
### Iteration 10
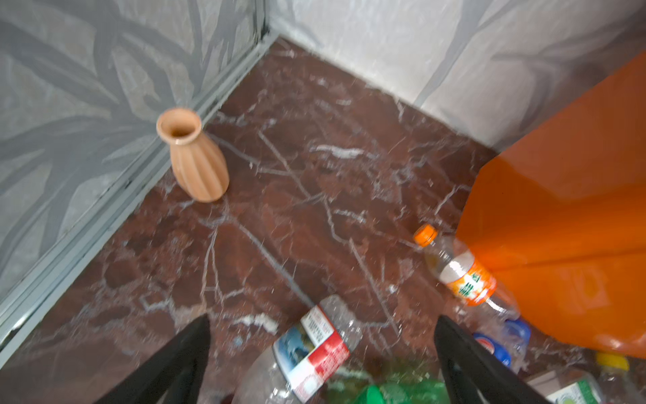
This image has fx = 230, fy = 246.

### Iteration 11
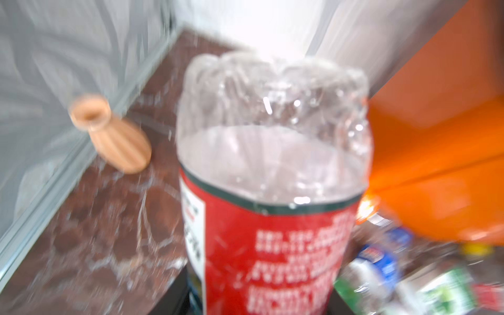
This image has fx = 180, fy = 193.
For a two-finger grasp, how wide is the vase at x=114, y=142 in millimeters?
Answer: 53
